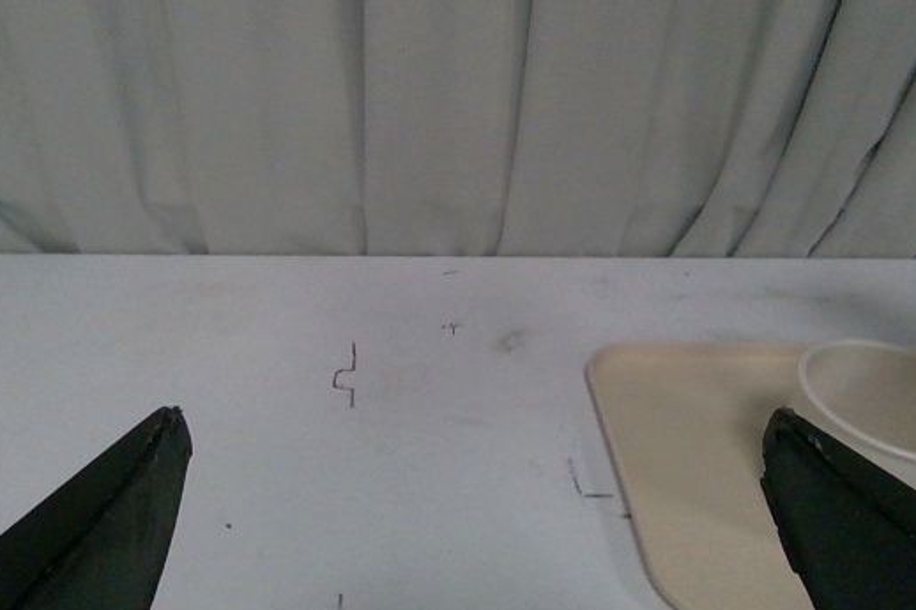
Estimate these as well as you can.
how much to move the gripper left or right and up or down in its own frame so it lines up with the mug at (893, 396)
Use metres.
Right: 0.263 metres and down: 0.184 metres.

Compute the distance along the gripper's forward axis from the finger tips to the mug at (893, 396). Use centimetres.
Approx. 21.7 centimetres.

